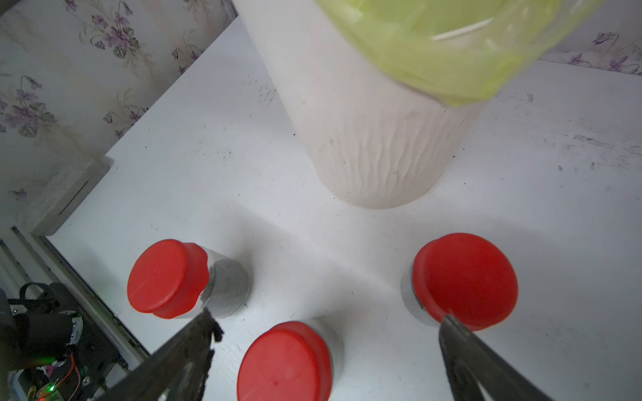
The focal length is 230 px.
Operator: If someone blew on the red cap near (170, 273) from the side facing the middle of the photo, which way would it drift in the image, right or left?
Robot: left
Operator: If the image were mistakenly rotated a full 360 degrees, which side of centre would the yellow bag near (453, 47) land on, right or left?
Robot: right
